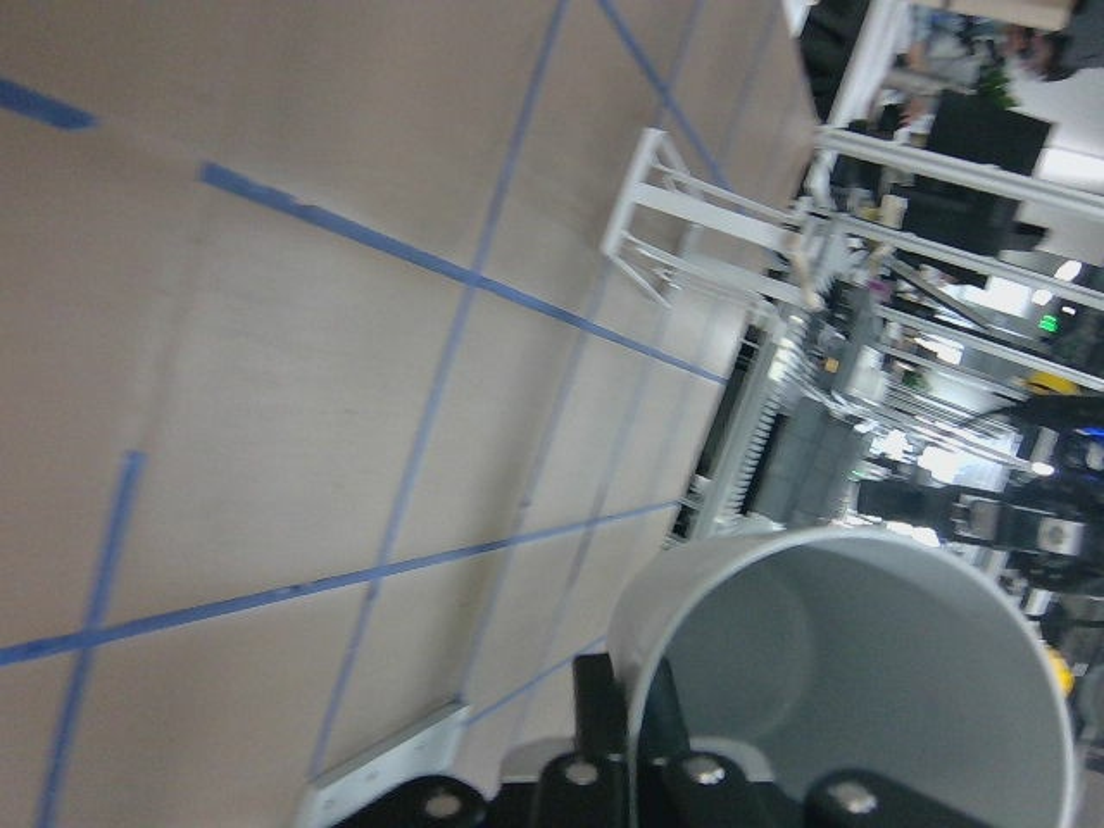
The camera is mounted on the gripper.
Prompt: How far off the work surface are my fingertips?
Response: 11.1 inches

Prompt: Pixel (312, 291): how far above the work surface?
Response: 0.0 inches

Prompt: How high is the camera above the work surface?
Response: 12.2 inches

